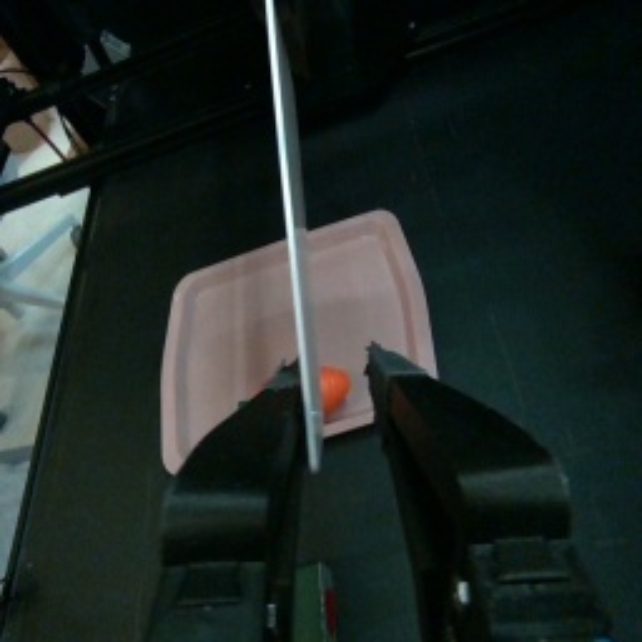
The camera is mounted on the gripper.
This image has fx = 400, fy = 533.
Is the spot at column 156, row 154 at less than 20 centimetres from the camera?
Answer: no
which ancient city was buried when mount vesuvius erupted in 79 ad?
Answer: pompeii was buried by that eruption, along with nearby herculaneum.
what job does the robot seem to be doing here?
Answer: probably handling items around a tray
What's the distance from my viewpoint to the spot at column 176, row 420?
Answer: 33.0 centimetres.
Give the depth of the pink board at column 226, row 339 relative to the camera.
Answer: The camera is 36.0 centimetres from the pink board at column 226, row 339.
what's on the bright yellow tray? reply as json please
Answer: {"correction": "the tray is pink, not yellow", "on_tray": "a small orange-red object"}
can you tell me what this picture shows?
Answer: a dark robot gripper reaches over a black surface toward a pink tray with a small orange-red object on it, with a thin pale flat thing seen edge-on in front.
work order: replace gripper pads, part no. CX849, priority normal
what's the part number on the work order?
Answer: the part number is CX849.
